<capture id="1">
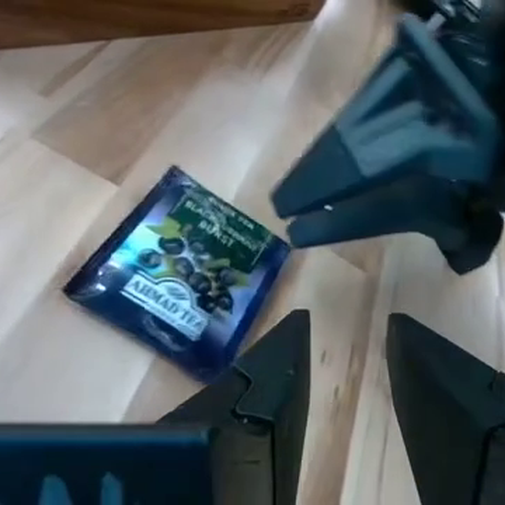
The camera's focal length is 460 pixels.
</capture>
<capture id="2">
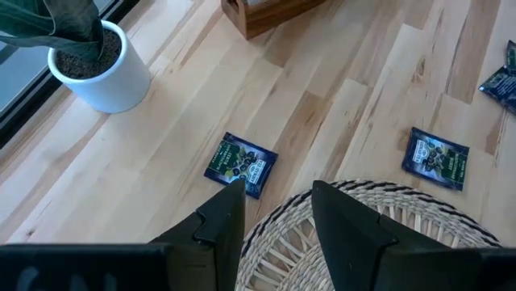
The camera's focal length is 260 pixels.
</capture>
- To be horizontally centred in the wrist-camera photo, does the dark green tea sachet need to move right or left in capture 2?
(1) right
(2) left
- 2
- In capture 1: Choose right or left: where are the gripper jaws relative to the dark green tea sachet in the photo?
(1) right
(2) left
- 1
